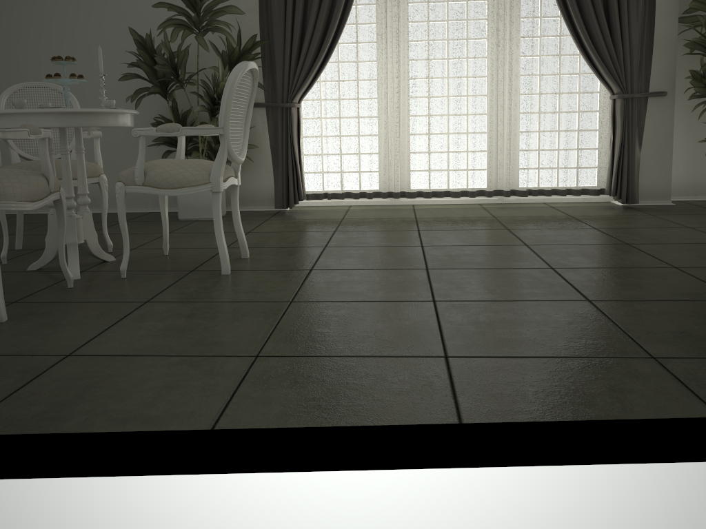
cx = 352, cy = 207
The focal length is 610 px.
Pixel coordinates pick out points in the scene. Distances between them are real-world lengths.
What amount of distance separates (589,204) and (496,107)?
3.96ft

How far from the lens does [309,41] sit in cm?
508

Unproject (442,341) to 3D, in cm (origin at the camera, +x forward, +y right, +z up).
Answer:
(200, 29, -44)

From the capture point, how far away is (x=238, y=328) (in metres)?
2.19

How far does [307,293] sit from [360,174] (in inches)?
114

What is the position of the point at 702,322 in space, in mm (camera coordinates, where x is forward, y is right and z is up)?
(2133, 1224, -403)

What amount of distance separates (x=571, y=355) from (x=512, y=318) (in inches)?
15.2

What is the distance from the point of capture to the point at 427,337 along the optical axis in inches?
80.2

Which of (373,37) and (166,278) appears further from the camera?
(373,37)

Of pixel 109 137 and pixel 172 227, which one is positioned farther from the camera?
pixel 109 137

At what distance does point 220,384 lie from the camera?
5.57ft

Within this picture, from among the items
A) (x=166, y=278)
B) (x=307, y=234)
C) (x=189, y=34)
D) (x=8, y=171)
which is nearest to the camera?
(x=8, y=171)

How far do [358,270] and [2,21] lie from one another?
453 cm

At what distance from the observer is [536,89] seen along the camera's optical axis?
525cm

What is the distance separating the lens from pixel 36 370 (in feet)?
6.01

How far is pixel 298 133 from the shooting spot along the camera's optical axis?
5.30m

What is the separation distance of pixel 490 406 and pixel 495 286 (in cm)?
121

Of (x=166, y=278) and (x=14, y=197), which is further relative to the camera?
(x=166, y=278)

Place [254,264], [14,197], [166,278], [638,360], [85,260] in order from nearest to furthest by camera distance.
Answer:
[638,360]
[14,197]
[166,278]
[254,264]
[85,260]

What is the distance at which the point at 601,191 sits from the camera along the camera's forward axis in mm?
5318

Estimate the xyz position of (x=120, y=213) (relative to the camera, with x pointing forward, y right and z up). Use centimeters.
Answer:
(296, -113, -3)

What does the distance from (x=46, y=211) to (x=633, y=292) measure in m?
5.16

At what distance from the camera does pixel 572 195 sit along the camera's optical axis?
5.61 metres
